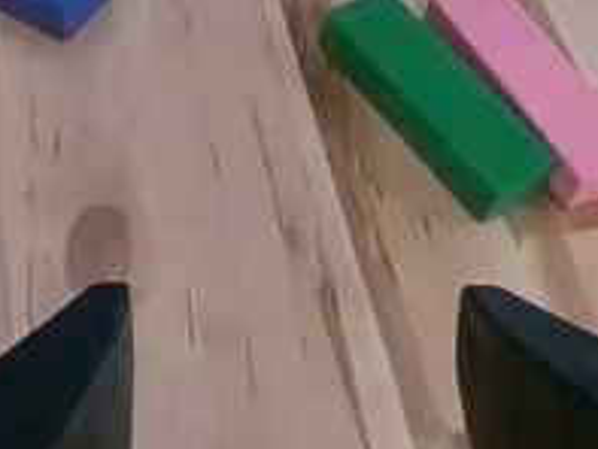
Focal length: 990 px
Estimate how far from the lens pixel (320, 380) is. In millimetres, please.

236 mm

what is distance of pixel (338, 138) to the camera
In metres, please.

0.279 m

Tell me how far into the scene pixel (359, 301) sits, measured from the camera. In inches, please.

9.9 in

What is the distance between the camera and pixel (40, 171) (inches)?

10.1 in

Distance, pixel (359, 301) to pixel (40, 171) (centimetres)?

9.0 cm

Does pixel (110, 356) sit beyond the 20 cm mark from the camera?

Nope

